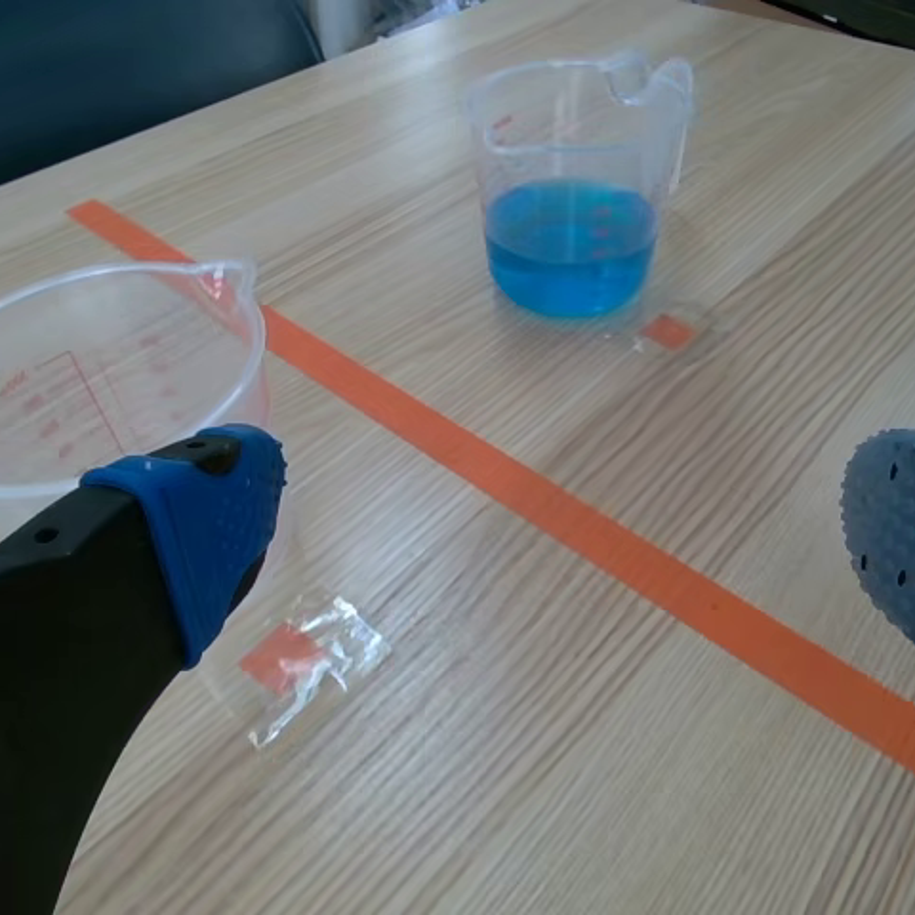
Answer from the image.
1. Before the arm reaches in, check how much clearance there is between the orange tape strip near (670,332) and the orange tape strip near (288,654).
0.20 m.
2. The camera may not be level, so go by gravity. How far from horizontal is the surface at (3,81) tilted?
67°.
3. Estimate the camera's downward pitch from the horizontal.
46°.
